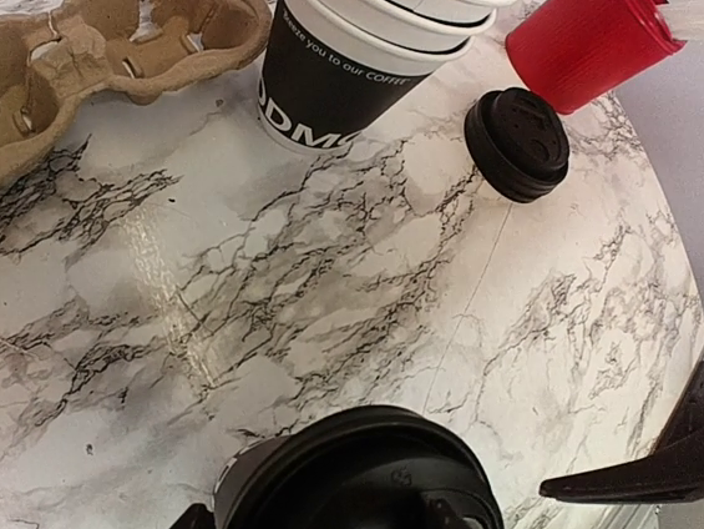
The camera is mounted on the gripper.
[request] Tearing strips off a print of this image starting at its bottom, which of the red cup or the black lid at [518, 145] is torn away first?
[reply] the black lid
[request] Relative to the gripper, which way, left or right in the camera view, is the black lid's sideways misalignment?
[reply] right
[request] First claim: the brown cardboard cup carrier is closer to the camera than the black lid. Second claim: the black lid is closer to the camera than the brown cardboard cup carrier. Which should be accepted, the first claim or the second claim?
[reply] the first claim
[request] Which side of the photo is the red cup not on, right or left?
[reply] left
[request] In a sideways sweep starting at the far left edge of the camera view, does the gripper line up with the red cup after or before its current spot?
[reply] after
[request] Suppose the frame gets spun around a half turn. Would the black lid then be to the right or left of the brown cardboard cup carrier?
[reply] left
